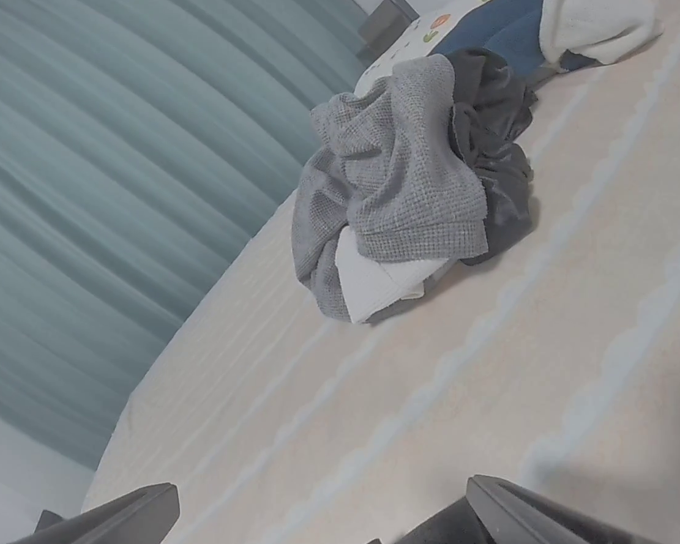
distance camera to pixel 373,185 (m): 0.23
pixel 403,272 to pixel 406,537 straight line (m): 0.16
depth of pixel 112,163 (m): 1.21
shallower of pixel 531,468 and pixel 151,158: pixel 531,468
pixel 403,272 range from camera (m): 0.21
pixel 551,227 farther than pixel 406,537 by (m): 0.08
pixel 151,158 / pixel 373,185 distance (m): 1.40
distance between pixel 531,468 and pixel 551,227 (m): 0.15
